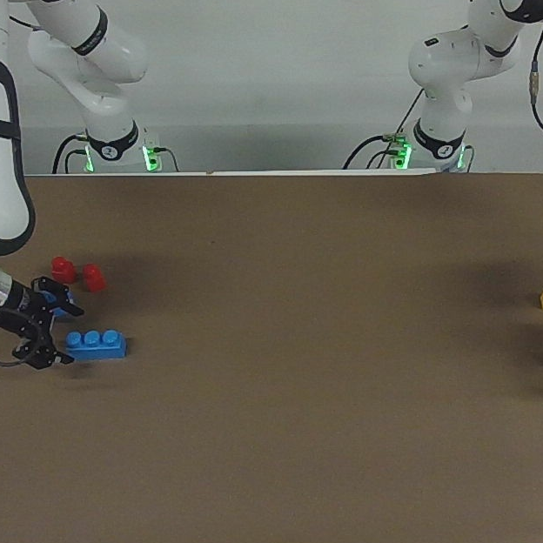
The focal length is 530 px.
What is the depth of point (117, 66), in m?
1.090
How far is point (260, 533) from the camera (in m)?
0.800
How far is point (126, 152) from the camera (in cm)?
130.8
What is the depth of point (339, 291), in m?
1.058
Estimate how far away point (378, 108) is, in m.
1.868
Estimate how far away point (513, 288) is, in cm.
106.4
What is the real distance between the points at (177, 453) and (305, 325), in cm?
32.4
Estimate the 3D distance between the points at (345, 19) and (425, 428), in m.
1.246
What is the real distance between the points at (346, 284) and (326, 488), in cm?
39.6
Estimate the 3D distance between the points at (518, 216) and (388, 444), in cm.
61.2
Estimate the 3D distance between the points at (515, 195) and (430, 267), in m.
0.303
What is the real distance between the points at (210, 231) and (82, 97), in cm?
41.4
